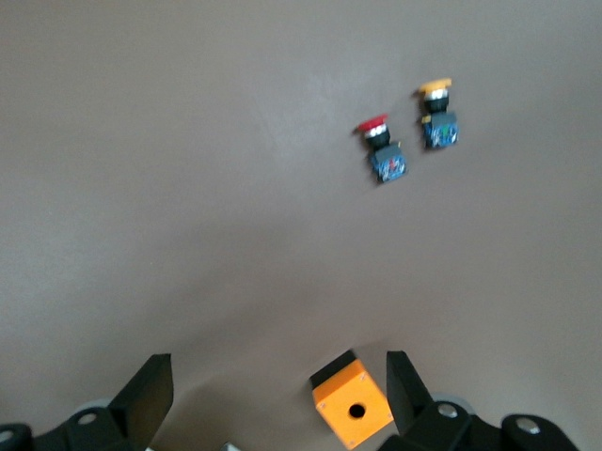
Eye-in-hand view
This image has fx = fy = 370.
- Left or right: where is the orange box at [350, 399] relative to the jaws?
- right
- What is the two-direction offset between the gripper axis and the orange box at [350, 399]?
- right: 70 mm and down: 181 mm
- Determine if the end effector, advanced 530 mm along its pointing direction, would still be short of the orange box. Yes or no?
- no
